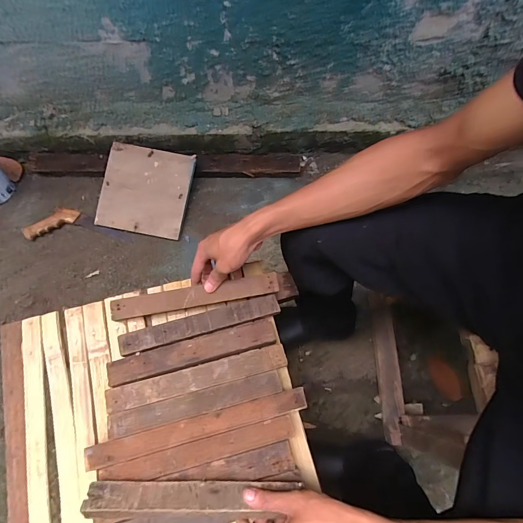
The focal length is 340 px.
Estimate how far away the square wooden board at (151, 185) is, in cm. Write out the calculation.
Edge pixels: (102, 180), (188, 197)
Real size ≈ 25.4 cm
Size in the image = sqrt((188 - 102)^2 + (197 - 180)^2) = 88 px
Depth = focal length * real size / size in the image = 340 * 25.4 / 88 = 98.1 cm
